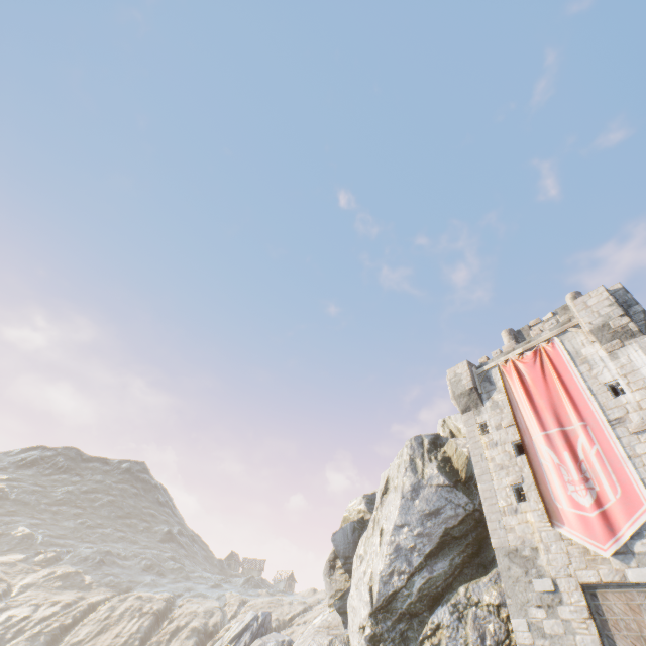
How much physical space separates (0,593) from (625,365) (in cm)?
7080

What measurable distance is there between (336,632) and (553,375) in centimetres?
2271

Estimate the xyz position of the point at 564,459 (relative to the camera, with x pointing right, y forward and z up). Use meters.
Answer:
(10.01, 13.38, -5.66)

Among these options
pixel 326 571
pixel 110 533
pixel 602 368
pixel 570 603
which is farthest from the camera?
pixel 110 533

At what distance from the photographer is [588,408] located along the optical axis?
13.6 metres

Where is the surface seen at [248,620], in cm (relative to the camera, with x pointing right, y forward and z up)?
(-703, 3061, -2817)

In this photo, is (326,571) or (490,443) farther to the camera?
(326,571)

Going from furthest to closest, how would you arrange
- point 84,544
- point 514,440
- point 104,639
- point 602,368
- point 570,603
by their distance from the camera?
1. point 84,544
2. point 104,639
3. point 514,440
4. point 602,368
5. point 570,603

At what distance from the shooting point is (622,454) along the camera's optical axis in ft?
39.6

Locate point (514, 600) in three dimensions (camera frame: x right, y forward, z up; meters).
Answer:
(7.60, 12.84, -11.01)

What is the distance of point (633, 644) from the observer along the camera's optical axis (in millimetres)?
10047

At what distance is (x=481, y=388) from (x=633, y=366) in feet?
22.0

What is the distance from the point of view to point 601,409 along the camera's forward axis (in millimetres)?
13344

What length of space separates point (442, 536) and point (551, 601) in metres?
5.83

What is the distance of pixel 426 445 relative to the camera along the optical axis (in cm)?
2231

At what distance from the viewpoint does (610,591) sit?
431 inches

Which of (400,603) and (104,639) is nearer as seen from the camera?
(400,603)

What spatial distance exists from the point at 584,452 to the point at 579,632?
19.5ft

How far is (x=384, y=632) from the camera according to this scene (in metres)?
16.2

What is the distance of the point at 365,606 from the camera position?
17.4 meters

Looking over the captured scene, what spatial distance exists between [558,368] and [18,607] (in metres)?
65.1

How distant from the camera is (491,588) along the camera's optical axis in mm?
14789

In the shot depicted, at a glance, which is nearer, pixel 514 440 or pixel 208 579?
pixel 514 440
